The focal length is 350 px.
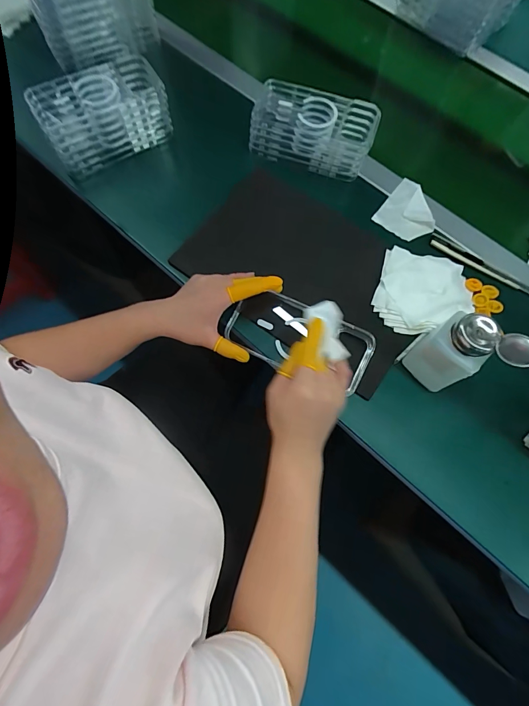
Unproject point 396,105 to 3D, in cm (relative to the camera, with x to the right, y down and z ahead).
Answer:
(22.0, -41.4, 59.1)

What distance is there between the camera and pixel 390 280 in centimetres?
44.5

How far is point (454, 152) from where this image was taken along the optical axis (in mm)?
602

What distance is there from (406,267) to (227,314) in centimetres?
23.5

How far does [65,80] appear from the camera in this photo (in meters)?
0.454

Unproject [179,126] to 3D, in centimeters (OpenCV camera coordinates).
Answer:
(-14.4, -38.4, 60.2)

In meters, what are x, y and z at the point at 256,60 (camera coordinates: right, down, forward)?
(-0.016, -0.617, 0.746)

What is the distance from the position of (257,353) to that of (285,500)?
0.538 feet

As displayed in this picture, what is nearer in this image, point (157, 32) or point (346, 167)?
point (346, 167)

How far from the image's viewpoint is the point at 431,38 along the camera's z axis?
66.0 centimetres

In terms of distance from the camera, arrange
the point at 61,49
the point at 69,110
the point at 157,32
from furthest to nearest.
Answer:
the point at 157,32 > the point at 61,49 > the point at 69,110

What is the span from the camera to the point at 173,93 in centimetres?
58.9

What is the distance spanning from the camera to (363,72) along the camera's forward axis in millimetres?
624

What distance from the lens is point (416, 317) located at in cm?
42.6

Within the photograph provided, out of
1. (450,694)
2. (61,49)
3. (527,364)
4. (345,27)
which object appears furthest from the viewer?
(450,694)

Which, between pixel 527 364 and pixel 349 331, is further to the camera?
pixel 349 331

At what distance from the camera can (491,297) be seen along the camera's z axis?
0.458 metres

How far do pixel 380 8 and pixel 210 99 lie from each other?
0.417 metres

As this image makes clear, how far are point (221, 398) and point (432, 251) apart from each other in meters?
0.378

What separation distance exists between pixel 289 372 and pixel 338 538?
0.872 m

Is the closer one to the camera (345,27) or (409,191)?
(409,191)

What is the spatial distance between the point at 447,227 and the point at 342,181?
0.538 feet

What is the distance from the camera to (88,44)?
1.759ft
